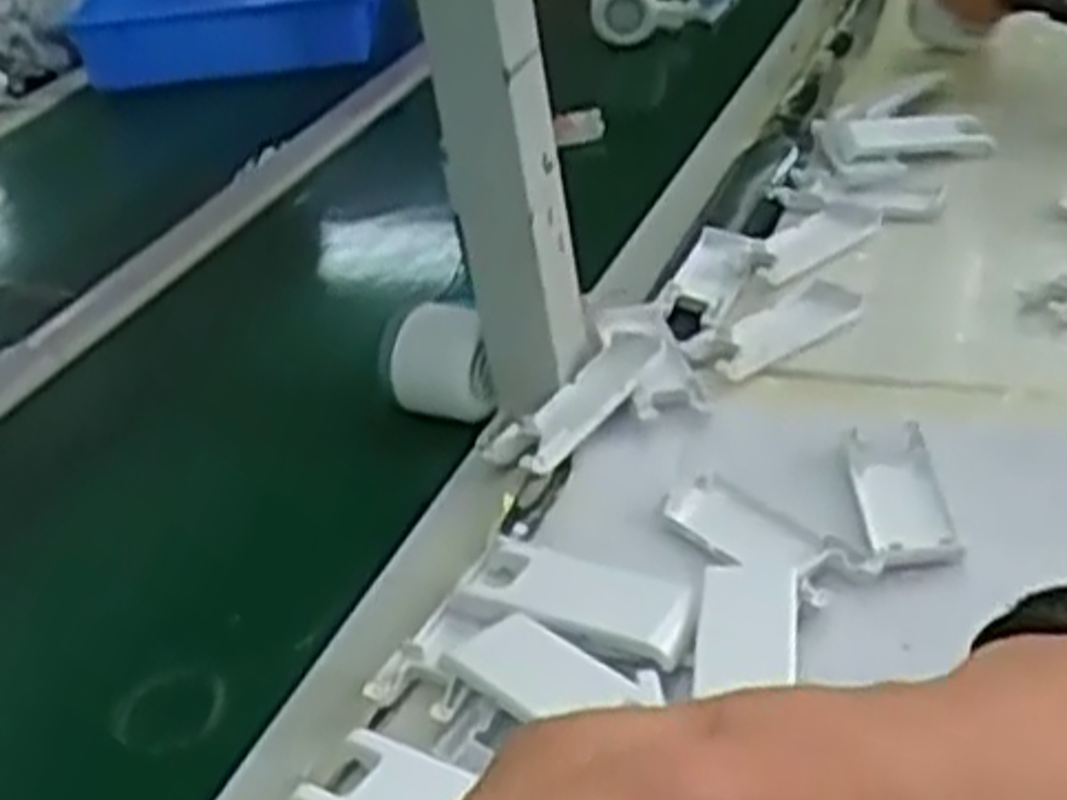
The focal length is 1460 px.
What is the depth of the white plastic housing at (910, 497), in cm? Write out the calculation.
Endpoints: (905, 423), (935, 565)
True span: about 6.6 cm
Span in pixels = sqrt((935 - 905)^2 + (565 - 423)^2) = 145 px
Depth = focal length * true span / span in pixels = 1460 * 6.6 / 145 = 66.5 cm
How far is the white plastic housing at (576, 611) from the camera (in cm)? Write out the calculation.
Endpoints: (473, 567), (691, 635)
True span: about 9.5 cm
Span in pixels = sqrt((691 - 473)^2 + (635 - 567)^2) = 228 px
Depth = focal length * true span / span in pixels = 1460 * 9.5 / 228 = 60.8 cm
